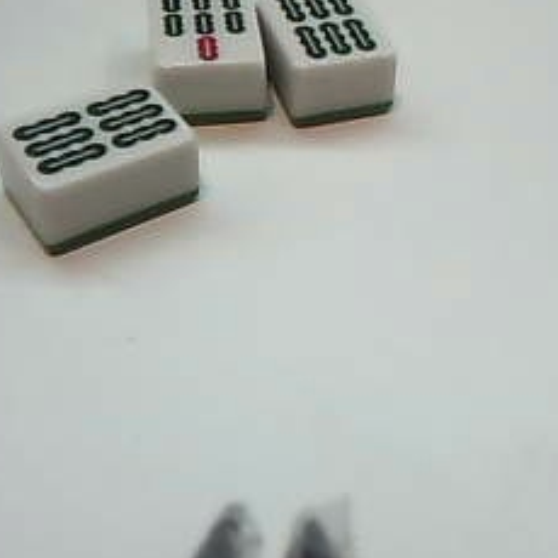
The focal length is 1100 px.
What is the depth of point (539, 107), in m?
0.347
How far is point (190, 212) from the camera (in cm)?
30.0
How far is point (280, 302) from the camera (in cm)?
27.6
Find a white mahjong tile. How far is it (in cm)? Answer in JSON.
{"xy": [93, 166], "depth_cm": 27.8}
